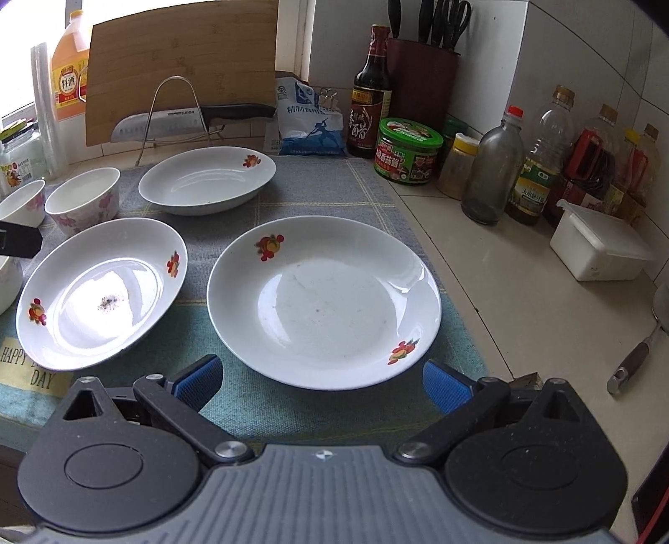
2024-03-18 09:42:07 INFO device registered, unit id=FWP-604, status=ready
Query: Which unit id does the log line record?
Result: FWP-604
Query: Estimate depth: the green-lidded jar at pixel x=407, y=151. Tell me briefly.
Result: It's 41.6 centimetres away.
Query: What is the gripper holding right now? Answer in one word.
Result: Nothing
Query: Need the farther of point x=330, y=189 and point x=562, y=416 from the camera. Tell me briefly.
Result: Point x=330, y=189 is more distant.
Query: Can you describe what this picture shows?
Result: A gripper with blue-padded fingers faces white floral plates and bowls on a cloth-covered kitchen counter, with bottles, a cleaver, a cutting board and a knife block around them.
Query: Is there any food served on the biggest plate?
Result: No, it's empty
